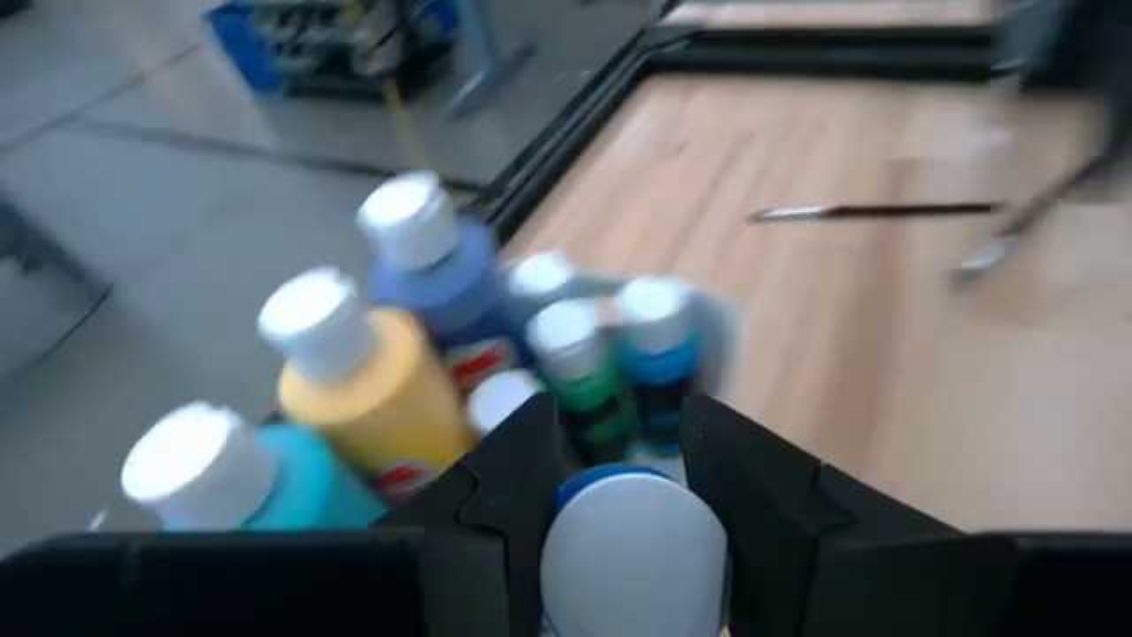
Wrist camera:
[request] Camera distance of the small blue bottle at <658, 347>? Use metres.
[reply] 0.231 metres
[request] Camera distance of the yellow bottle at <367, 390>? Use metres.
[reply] 0.175 metres
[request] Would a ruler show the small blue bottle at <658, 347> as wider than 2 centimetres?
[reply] yep
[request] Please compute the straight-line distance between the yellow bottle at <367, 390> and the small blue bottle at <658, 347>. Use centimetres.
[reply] 11.3 centimetres
